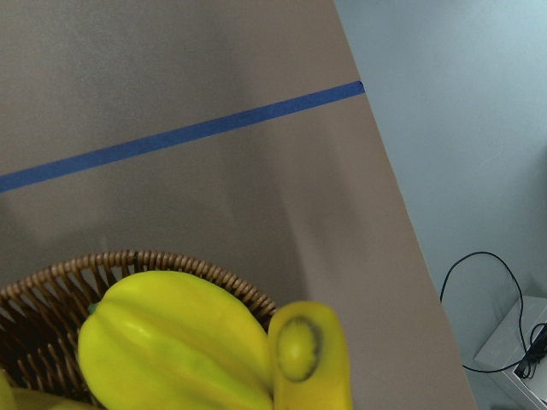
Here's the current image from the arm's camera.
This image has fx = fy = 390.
(1) Give me the range from the camera to point (141,294).
Solution: 0.6 ft.
(2) How far off is point (437,84) from whoever took this picture?
Options: 8.6 ft | 2.0 ft | 4.2 ft
Solution: 4.2 ft
(3) Give me the range from the camera to point (430,131).
Options: 2.1 ft | 4.1 ft | 8.0 ft
Solution: 4.1 ft
(4) Which of point (232,222) and point (419,55) is the camera farther from?
Options: point (232,222) | point (419,55)
Solution: point (419,55)
(5) Are the camera and point (231,122) separated by more than 0.5 ft?
Options: Yes | No
Solution: Yes
(6) what is distance of point (428,32) to the camera
Options: 4.2 ft | 8.2 ft
Solution: 4.2 ft
(7) Estimate the true distance between point (430,131) and point (231,122).
Options: 2.5 ft | 3.7 ft
Solution: 3.7 ft
